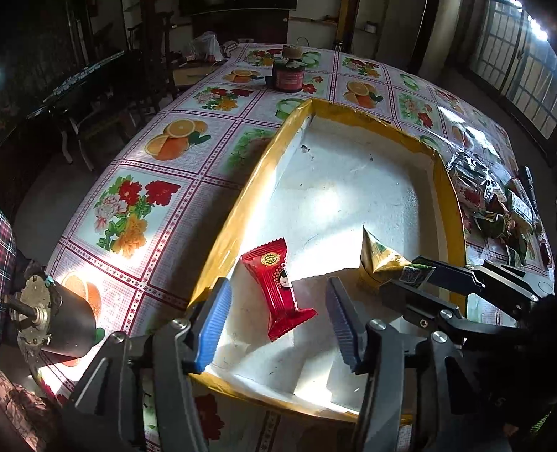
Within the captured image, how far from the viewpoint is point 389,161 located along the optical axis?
246mm

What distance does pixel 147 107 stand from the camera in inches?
55.99

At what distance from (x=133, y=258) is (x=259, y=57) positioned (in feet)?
1.726

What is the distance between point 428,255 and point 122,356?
0.776ft

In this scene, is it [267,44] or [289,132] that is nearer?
[289,132]

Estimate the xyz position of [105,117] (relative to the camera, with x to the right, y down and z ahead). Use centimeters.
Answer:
(-105.8, -67.1, 89.9)

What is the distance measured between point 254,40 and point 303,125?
2.358 meters

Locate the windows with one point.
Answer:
(521, 60)

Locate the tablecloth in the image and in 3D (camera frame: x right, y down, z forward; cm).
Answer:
(144, 207), at (-13.0, -1.9, 18.4)

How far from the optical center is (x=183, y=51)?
5.304 ft

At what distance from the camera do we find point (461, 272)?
109 mm

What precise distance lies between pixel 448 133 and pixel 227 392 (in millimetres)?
514

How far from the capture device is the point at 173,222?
179 mm

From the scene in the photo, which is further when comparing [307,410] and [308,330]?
[308,330]

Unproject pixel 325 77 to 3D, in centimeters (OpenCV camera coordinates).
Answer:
(9.8, -30.8, 37.1)

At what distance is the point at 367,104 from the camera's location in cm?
33.9

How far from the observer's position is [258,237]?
0.571 ft

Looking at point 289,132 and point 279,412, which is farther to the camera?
point 289,132

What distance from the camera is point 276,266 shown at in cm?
14.6

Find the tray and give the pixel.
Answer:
(336, 207)
